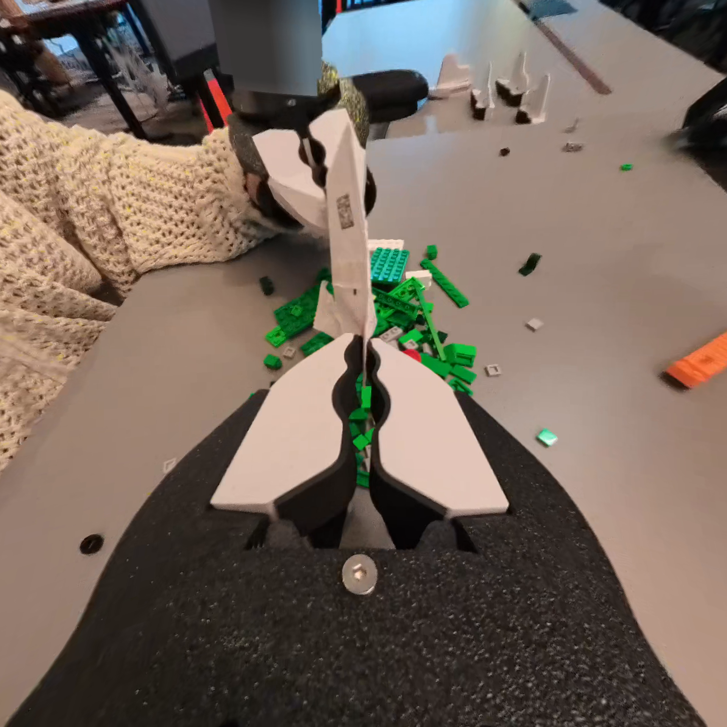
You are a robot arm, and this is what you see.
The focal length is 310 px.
Give the 3D distance separating the bag at (x=348, y=251) and the surface at (x=11, y=485). Use cm. Answer in JSON.
Answer:
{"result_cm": 27.8}
Depth reading at the surface at (x=559, y=65) (cm)? Answer in JSON.
Answer:
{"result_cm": 58.2}
Give the range difference of the surface at (x=11, y=485) relative to the surface at (x=379, y=411). Use cm. Answer in JSON.
Answer:
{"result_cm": 10.7}
I want to know how far the bag at (x=348, y=251) is from the camera. Use cm. Answer in JSON.
Answer:
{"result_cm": 13.1}
which is deeper the surface at (x=238, y=476) or the surface at (x=373, y=95)
Answer in JSON.
Answer:
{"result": "surface at (x=373, y=95)"}
